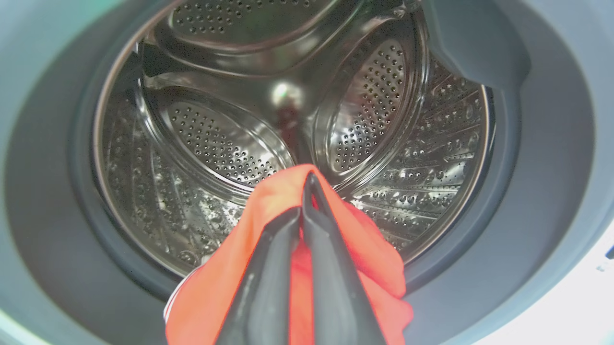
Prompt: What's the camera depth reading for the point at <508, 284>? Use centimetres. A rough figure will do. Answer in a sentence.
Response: As far as I can tell, the point at <508, 284> is 17 centimeters from the camera.

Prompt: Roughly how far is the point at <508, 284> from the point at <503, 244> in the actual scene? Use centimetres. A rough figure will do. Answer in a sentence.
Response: As the crow flies, the point at <508, 284> to the point at <503, 244> is 3 centimeters.

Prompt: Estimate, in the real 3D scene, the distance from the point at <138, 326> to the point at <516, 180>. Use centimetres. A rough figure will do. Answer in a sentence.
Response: The straight-line distance between the point at <138, 326> and the point at <516, 180> is 30 centimeters.

